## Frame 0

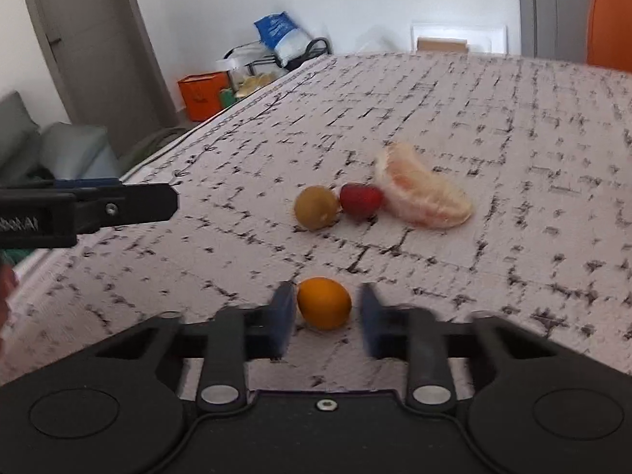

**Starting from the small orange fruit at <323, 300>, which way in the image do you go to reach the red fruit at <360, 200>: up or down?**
up

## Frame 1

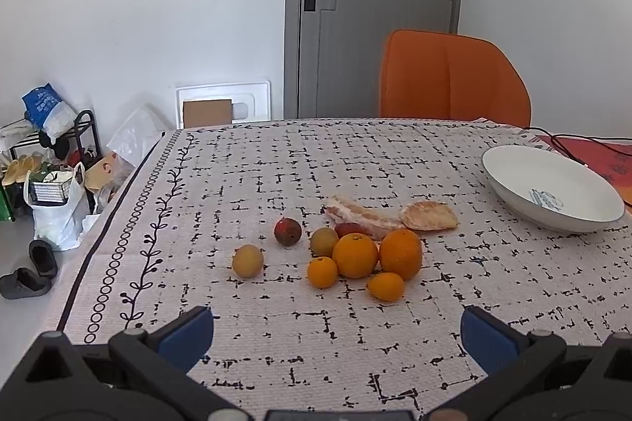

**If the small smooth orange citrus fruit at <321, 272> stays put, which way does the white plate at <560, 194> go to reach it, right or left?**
left

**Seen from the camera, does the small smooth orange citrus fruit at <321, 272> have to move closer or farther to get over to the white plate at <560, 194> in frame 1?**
farther

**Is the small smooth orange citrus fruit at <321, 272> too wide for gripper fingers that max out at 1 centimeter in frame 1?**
yes

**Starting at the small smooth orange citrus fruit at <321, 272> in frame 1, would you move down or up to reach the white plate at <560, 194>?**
up

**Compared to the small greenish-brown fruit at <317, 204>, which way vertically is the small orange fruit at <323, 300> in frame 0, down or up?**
down

